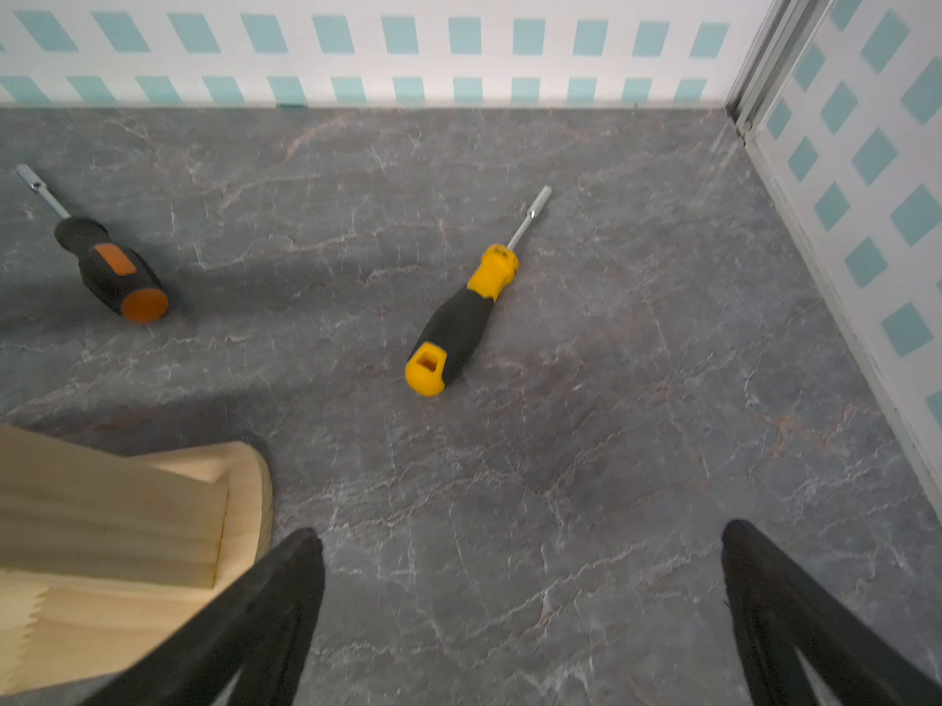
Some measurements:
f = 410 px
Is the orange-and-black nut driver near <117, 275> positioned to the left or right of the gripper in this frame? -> left
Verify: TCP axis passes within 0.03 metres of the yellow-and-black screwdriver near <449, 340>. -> no
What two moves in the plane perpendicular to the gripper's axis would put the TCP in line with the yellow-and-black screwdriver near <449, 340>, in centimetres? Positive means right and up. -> [-4.4, -2.7]
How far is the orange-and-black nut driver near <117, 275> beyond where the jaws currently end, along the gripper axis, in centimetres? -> 17.5
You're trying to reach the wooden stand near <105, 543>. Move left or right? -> left
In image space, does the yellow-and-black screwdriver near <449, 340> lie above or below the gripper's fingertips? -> above
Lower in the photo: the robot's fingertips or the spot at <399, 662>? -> the spot at <399, 662>
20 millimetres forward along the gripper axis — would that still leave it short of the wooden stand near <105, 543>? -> yes
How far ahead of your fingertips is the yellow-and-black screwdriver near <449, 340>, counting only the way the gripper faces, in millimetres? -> 155
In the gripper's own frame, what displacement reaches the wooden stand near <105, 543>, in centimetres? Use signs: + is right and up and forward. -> [-14.5, -3.8, 3.3]
